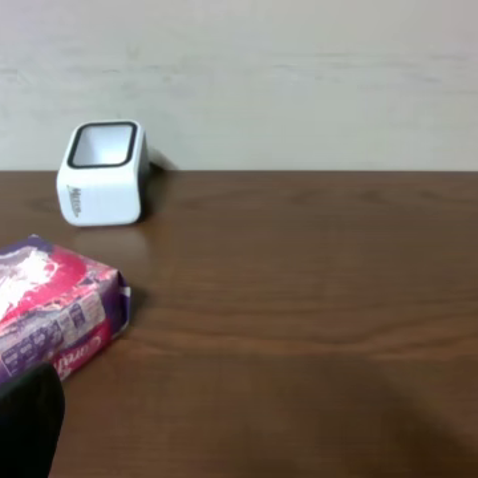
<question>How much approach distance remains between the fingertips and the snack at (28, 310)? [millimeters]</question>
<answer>163 millimeters</answer>
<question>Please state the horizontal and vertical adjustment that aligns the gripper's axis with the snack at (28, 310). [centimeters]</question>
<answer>15.8 centimeters left, 8.9 centimeters down</answer>
